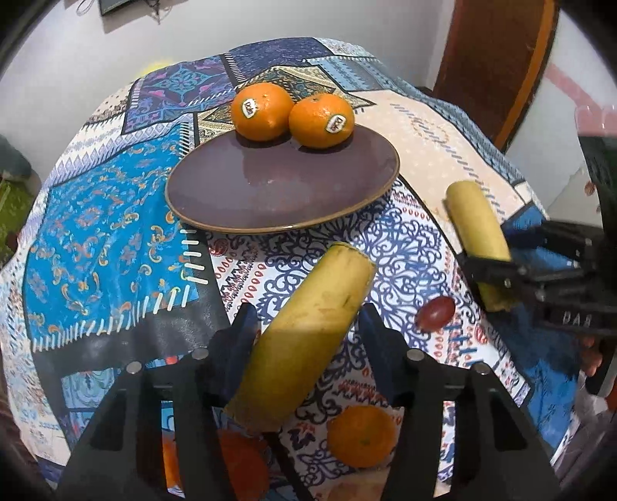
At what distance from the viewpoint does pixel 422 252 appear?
15.3cm

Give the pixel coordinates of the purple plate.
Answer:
(278,197)

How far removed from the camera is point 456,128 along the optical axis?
257mm

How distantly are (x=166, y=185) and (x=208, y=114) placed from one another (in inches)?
7.60

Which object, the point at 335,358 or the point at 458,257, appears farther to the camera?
the point at 458,257

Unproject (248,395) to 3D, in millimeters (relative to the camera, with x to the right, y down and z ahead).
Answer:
(-27, 65, 88)

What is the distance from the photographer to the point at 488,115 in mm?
1196

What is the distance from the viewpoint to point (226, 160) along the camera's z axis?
0.650ft

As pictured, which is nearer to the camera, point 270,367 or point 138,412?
point 138,412

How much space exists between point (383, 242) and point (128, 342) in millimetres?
190

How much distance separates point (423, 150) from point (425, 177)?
0.047 meters

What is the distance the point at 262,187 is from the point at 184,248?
0.245 feet

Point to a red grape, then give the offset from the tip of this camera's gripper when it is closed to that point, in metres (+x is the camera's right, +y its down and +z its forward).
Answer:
(436, 312), offset (0.074, 0.003, -0.011)

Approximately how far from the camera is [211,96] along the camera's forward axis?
313mm

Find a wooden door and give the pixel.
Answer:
(498, 58)

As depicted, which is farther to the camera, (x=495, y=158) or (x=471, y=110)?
(x=471, y=110)

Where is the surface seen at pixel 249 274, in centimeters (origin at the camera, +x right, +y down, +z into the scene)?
(-3.7, 1.7, 14.4)

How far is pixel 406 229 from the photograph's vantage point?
162 millimetres

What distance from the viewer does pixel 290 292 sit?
0.140 meters

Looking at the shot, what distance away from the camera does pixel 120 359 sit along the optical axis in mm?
108
